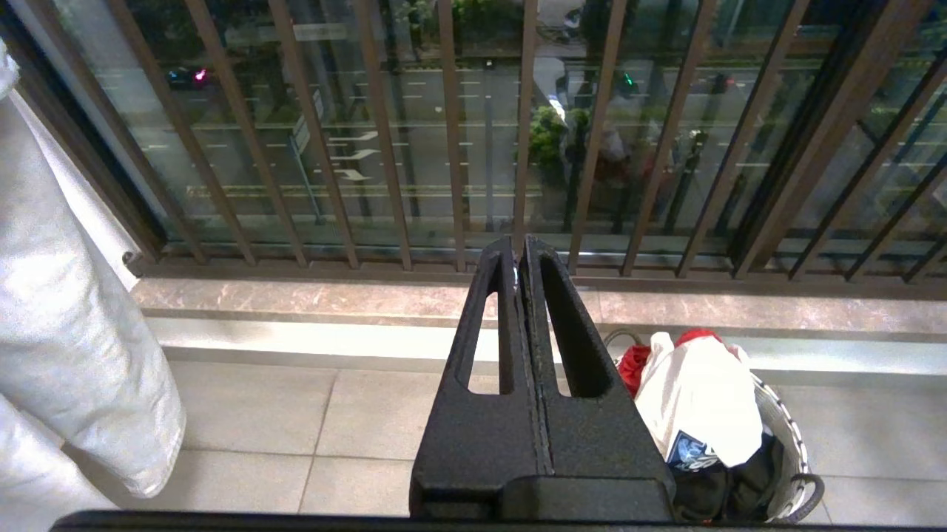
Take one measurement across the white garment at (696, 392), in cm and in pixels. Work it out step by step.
Real size: about 20.9 cm
Edge pixels: (692, 340), (703, 467)
Size in pixels = sqrt((703 - 692)^2 + (467 - 340)^2) = 127 px
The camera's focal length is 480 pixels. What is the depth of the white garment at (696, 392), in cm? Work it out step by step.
Depth = focal length * real size / size in pixels = 480 * 20.9 / 127 = 79.0 cm
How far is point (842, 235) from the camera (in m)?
1.034
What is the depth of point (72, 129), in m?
0.924
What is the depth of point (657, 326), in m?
1.099
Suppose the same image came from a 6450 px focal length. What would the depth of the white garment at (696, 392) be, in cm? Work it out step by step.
Depth = focal length * real size / size in pixels = 6450 * 20.9 / 127 = 1061.5 cm
